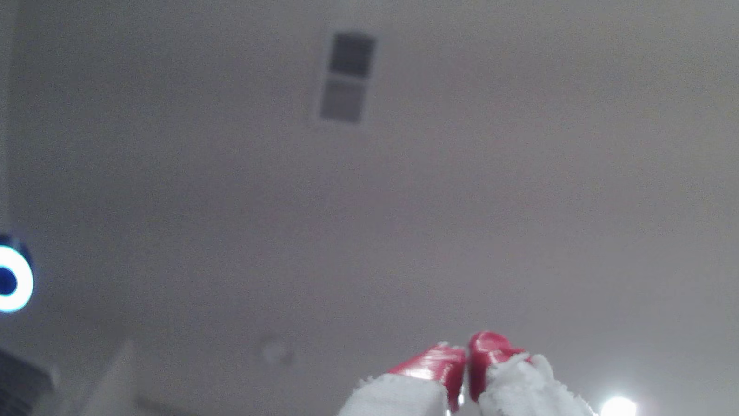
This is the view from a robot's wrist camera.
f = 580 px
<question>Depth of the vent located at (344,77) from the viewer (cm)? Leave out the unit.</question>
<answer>175.1</answer>
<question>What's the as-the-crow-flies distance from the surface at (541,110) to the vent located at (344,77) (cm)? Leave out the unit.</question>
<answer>61.3</answer>
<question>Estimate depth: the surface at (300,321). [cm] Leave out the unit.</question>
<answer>213.6</answer>
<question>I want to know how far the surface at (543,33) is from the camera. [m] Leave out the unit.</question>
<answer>1.574</answer>
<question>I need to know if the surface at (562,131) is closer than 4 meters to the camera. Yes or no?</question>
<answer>yes</answer>
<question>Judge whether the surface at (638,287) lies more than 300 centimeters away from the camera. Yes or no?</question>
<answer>no</answer>
